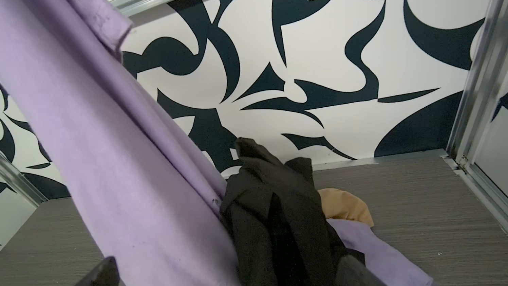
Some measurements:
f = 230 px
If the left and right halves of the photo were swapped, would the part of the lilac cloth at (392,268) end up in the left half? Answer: yes
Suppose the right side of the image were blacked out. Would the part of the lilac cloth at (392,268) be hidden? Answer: yes
